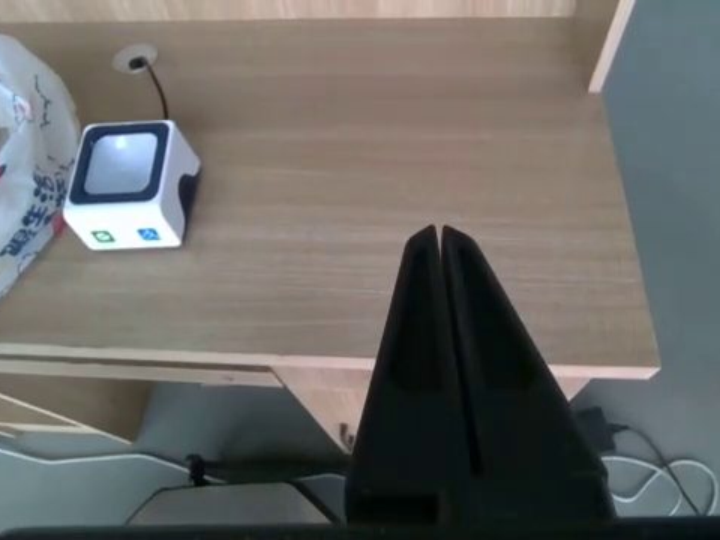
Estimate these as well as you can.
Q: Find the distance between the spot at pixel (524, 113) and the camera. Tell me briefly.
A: About 54.5 centimetres from the camera.
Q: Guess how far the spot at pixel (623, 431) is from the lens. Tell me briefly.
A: Maybe 99.6 centimetres.
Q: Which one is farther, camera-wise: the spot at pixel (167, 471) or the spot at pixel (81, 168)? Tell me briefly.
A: I'd go with the spot at pixel (167, 471).
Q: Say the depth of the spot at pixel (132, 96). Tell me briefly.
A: The depth is 61.7 centimetres.
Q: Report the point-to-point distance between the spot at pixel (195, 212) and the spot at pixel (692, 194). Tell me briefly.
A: My estimate is 134.8 centimetres.
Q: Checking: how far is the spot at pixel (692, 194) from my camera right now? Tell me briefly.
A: Roughly 129.1 centimetres.
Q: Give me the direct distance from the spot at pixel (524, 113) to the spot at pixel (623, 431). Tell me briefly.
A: Just about 78.2 centimetres.
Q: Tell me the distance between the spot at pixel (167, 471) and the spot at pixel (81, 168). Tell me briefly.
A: It comes to 78.7 centimetres.
